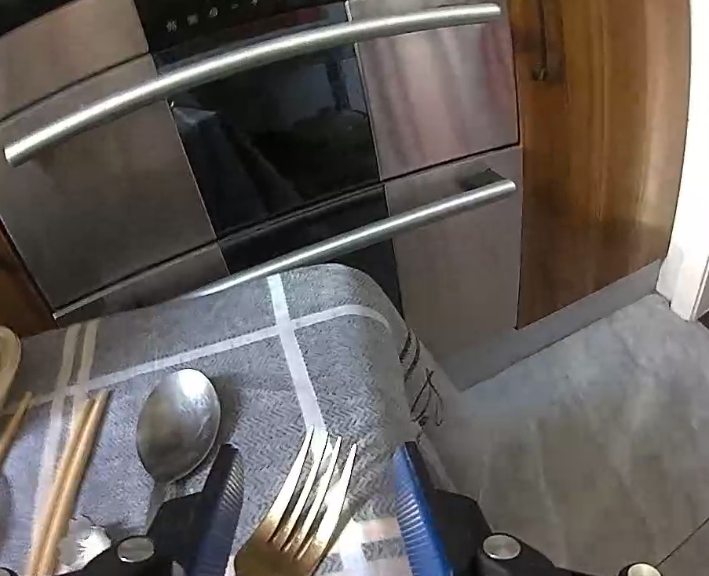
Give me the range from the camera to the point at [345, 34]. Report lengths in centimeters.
About 39.4 cm.

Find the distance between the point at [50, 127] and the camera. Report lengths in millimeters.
It's 333 mm away.

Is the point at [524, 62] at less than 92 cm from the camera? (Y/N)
Y.

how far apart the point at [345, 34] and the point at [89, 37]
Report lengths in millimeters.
They're about 228 mm apart.

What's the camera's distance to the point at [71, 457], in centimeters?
18.6 cm or so.

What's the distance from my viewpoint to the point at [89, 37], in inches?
Its depth is about 13.4 in.

